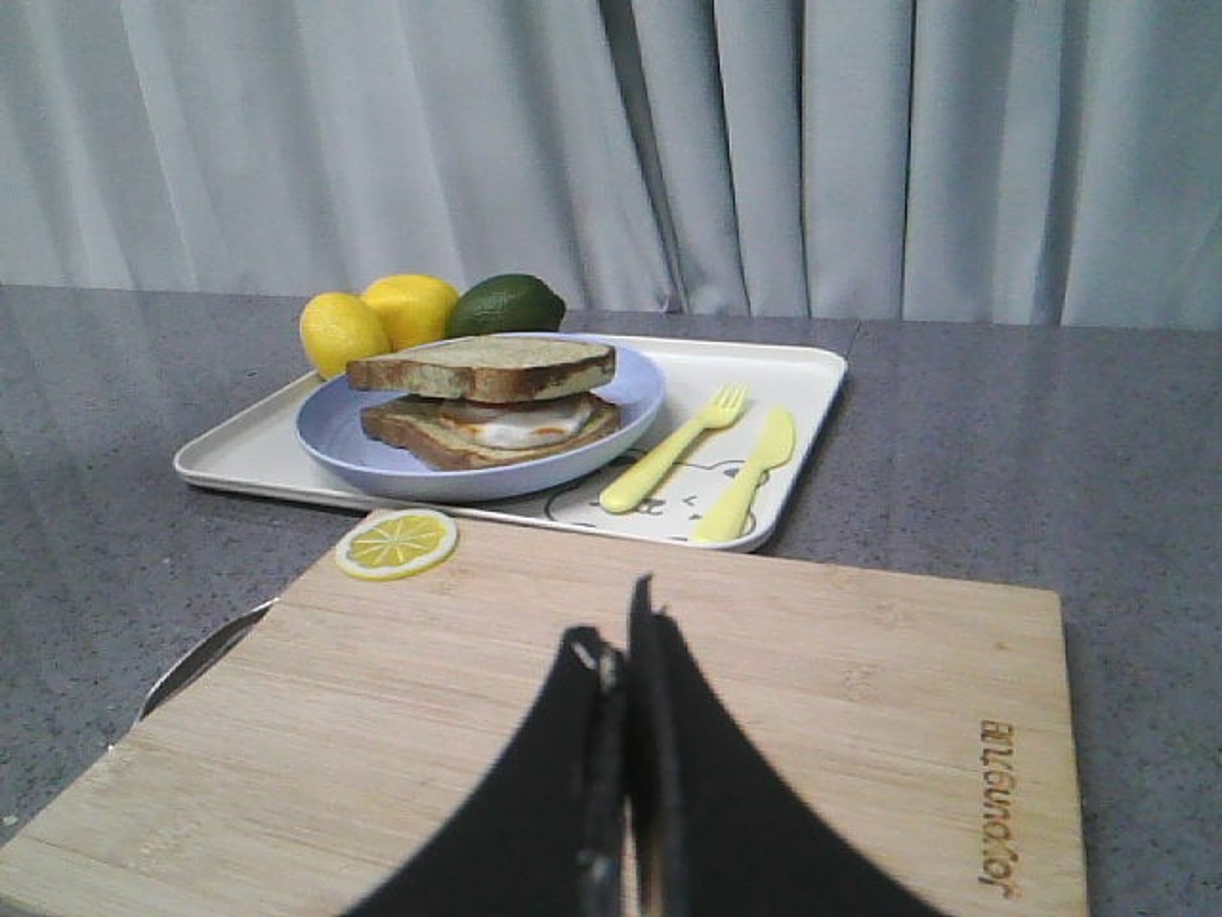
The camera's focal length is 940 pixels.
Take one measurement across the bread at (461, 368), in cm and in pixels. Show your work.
Actual size ~ 16.2 cm
Opposite edges: (348, 368), (613, 368)
Size in pixels = 613 - 348 = 265 px
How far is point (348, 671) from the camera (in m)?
0.375
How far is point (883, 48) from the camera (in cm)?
64.3
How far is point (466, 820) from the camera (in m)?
0.074
